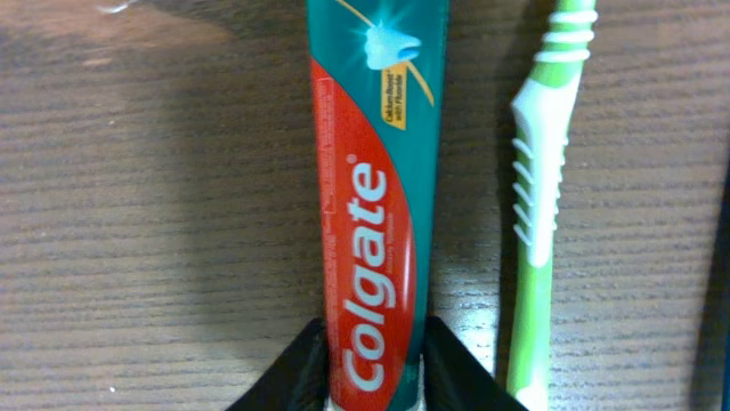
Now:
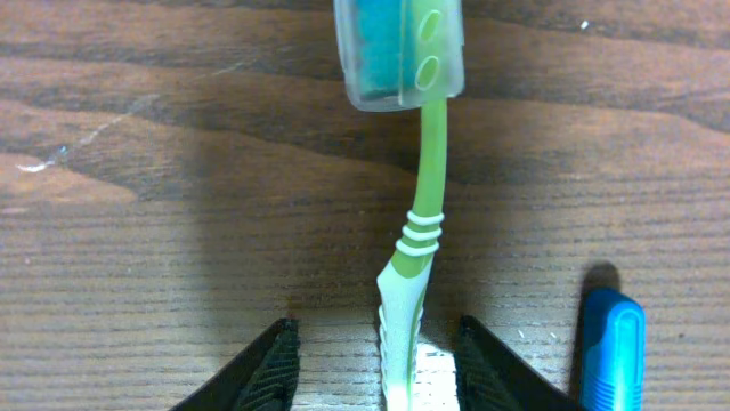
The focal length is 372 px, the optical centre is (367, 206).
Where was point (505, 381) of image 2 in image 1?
on the gripper
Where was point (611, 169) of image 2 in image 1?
out of view
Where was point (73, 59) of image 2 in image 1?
out of view
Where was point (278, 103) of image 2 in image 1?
out of view
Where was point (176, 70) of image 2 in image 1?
out of view
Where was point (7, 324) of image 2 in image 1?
[93, 198]
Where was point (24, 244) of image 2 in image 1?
[107, 102]
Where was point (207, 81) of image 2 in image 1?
out of view
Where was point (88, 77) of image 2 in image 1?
out of view
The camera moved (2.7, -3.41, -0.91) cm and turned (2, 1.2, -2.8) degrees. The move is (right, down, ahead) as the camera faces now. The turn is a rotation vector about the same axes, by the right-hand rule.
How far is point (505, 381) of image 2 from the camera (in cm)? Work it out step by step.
Same point in image 1: it moves with the camera, so can't triangulate
Depth by eye ≈ 6.3 cm
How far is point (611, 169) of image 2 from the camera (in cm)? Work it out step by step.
Same point in image 1: out of view, so can't triangulate
Depth by eye ≈ 8.8 cm
